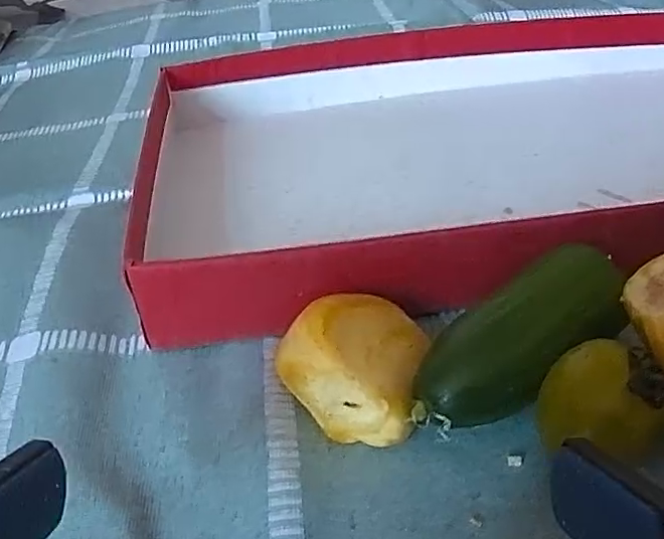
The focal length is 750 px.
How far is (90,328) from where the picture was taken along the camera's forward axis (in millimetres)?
254

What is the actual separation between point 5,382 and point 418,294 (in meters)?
0.14

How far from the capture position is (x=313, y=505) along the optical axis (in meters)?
0.19

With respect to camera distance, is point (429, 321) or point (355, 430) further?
point (429, 321)

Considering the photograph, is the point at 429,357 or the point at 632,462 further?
the point at 429,357

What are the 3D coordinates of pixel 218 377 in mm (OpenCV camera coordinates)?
(-35, 34, 232)

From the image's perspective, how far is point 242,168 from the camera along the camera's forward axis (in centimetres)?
34.2

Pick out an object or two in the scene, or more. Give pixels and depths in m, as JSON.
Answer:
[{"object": "red tray", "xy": [315, 263], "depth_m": 0.226}]

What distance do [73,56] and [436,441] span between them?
17.54 inches

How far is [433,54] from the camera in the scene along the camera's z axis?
390mm

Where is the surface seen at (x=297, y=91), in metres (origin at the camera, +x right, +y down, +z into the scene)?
(-0.018, -0.094, 0.387)

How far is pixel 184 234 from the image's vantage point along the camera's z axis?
29.8 cm

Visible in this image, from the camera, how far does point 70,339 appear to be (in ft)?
0.81

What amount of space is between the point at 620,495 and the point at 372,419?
0.311 feet

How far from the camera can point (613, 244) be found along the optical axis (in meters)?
0.24

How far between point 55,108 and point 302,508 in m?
0.35

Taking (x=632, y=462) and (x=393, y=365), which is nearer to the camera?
(x=632, y=462)

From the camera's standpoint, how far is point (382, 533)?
179 mm
